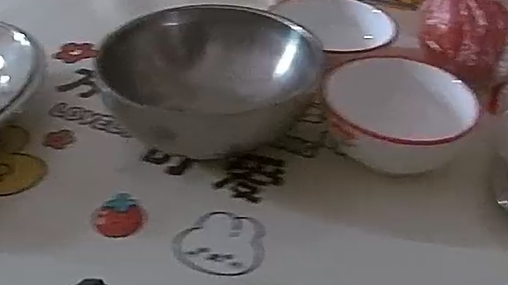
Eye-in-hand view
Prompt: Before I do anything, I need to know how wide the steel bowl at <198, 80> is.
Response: 11.5cm

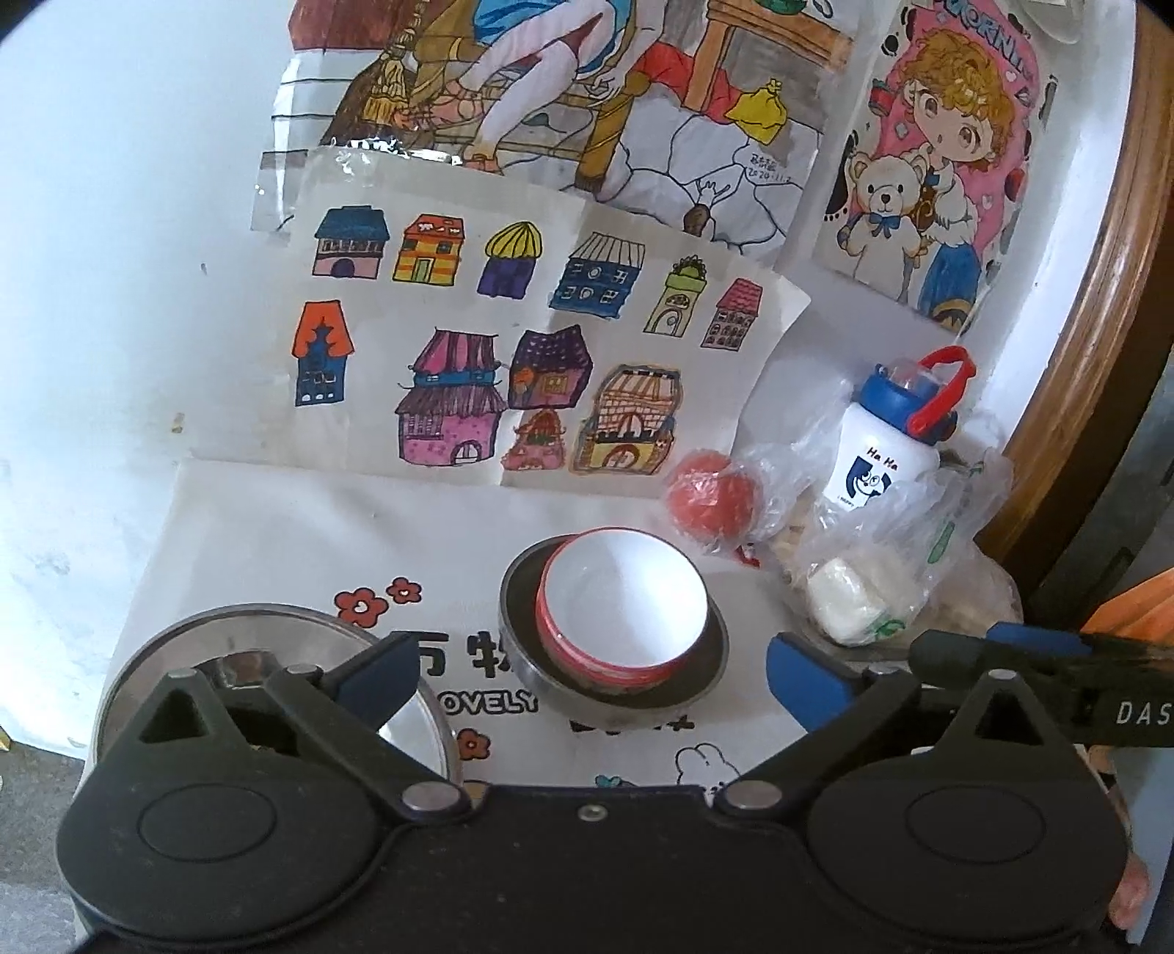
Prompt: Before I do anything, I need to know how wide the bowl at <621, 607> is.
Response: 8.6cm

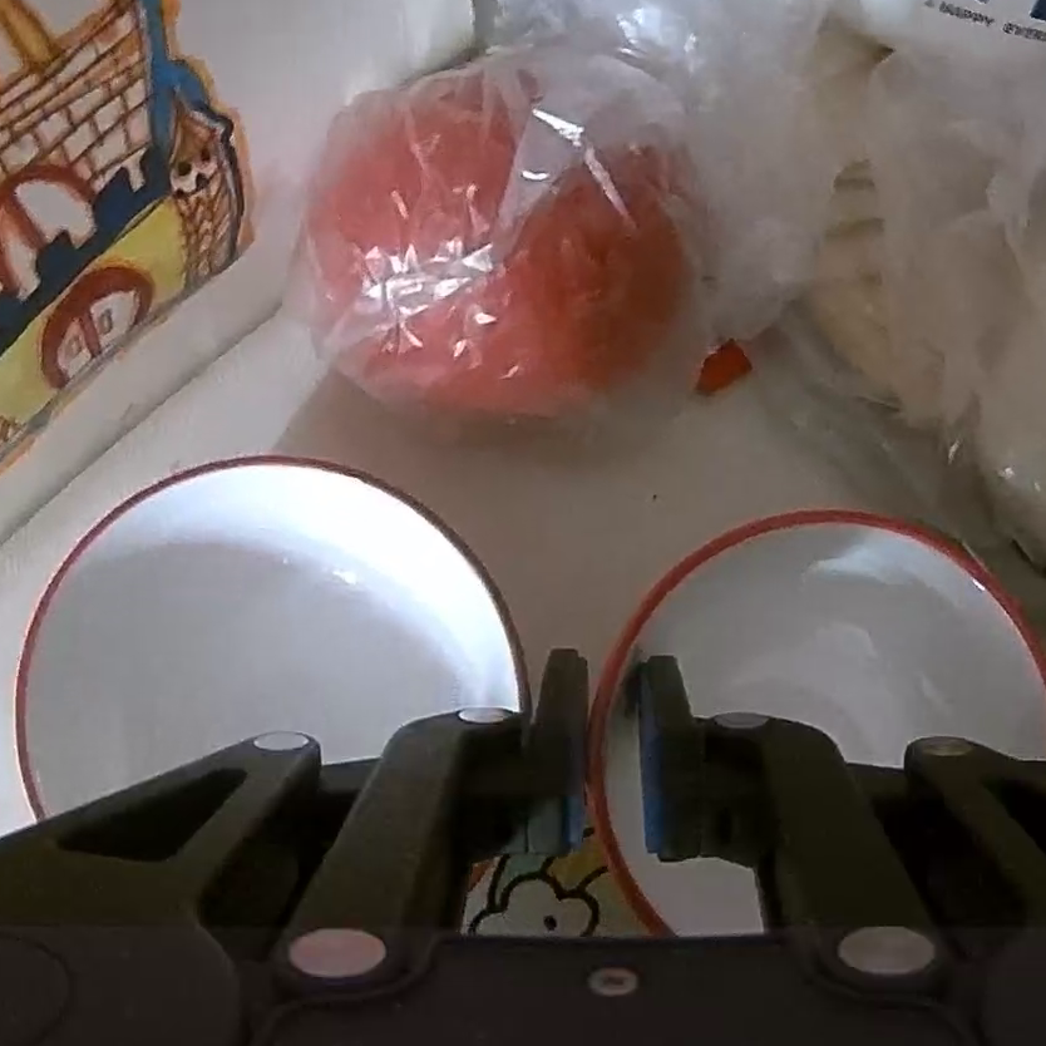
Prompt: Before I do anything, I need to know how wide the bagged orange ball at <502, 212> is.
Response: 6.8cm

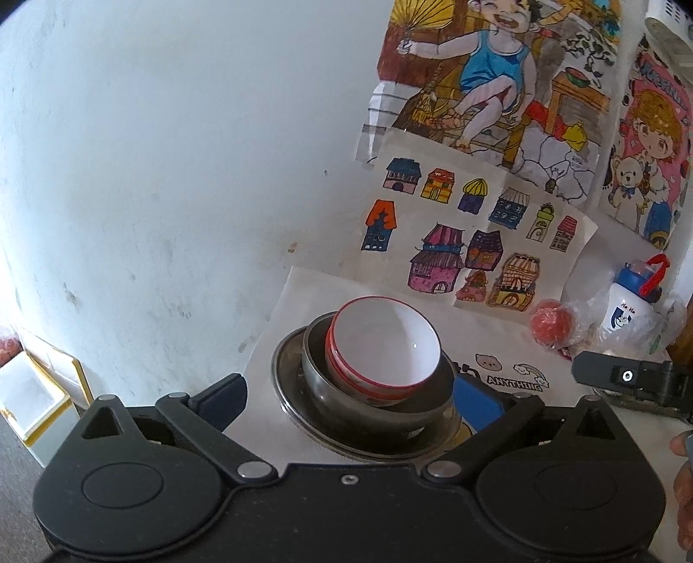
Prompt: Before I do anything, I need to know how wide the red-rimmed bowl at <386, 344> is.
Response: 8.5cm

